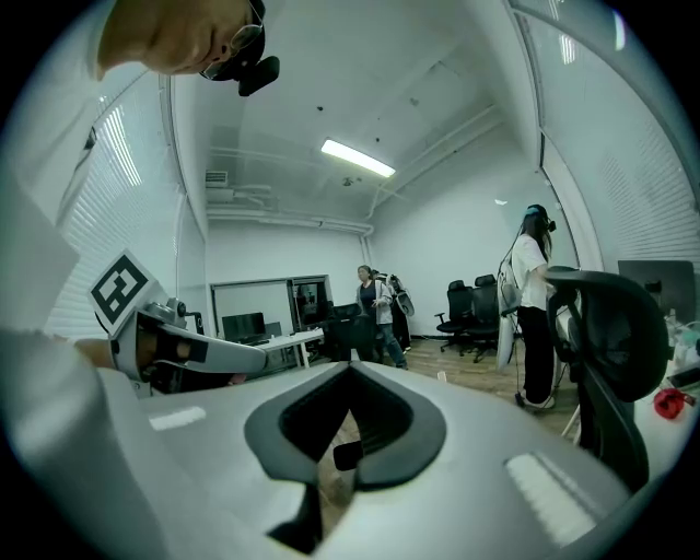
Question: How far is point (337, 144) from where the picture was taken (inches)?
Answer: Looks like 64.0 inches.

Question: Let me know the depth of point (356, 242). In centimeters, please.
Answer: About 414.2 centimeters.

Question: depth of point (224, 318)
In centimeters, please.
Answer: Approximately 208.4 centimeters.

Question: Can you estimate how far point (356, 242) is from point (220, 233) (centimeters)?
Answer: The distance is about 298.2 centimeters.

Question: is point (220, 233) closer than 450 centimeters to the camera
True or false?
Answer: true

